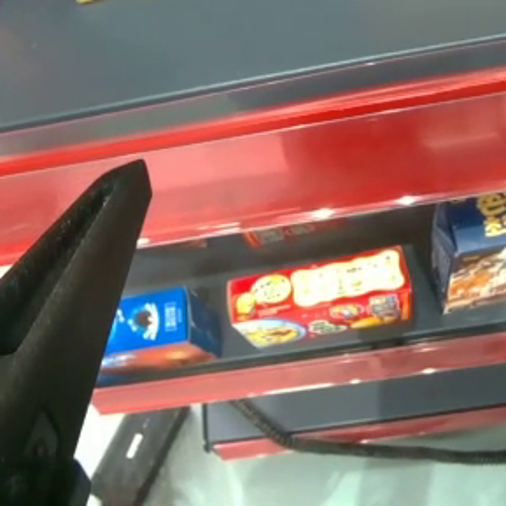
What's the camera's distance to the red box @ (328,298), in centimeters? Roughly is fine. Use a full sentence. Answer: The camera is separated from the red box @ (328,298) by 45 cm.
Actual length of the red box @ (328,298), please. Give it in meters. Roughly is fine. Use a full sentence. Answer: Physically, the red box @ (328,298) is about 0.14 m in length.
